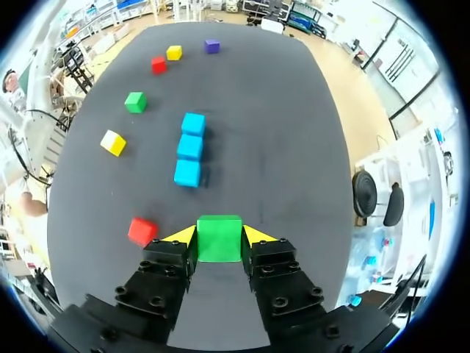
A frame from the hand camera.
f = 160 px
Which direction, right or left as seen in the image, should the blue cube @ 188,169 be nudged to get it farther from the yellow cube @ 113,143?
Right
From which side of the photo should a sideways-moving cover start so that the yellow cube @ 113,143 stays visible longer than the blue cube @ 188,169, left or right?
Right
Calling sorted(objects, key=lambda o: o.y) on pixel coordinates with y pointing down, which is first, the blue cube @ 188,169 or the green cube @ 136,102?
The green cube
